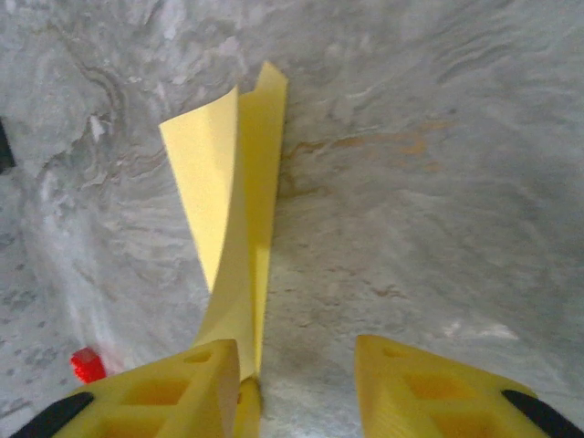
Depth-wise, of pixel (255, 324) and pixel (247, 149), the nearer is pixel (247, 149).
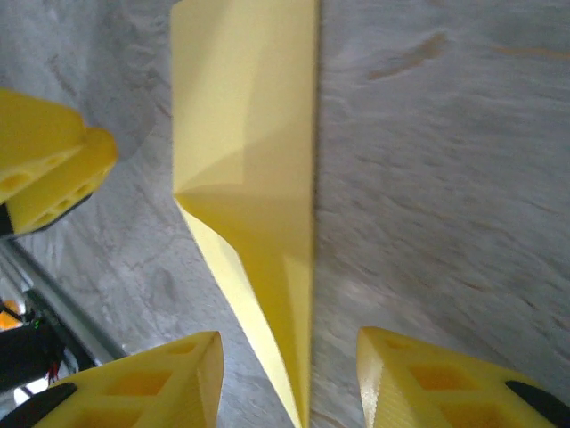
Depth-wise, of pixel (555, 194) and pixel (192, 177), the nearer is pixel (555, 194).
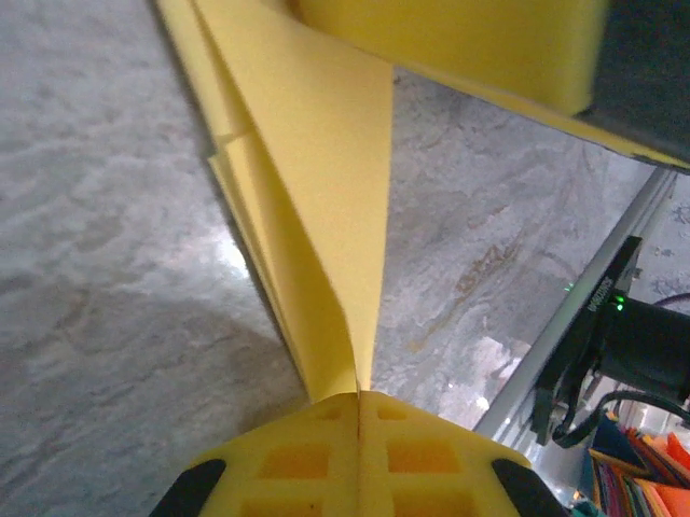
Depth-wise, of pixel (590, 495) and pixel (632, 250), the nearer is pixel (632, 250).
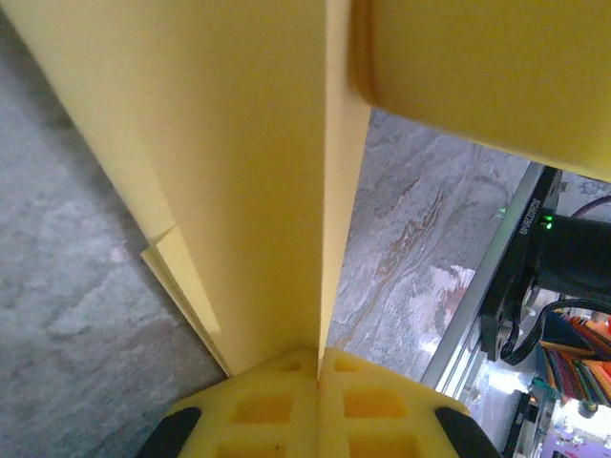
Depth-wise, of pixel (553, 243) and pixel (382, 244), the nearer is pixel (382, 244).
